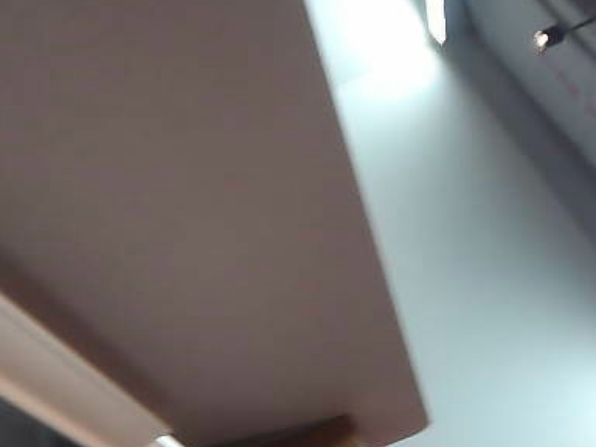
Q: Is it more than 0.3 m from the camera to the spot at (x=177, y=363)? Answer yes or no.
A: Yes.
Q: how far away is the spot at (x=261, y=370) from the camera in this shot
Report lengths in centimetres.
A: Looks like 76.1 cm.
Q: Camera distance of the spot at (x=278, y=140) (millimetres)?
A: Approximately 502 mm.
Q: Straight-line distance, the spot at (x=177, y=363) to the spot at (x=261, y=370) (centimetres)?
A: Close to 10.3 cm.
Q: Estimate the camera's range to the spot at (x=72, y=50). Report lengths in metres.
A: Around 0.395 m.
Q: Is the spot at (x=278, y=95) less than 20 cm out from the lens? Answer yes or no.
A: No.
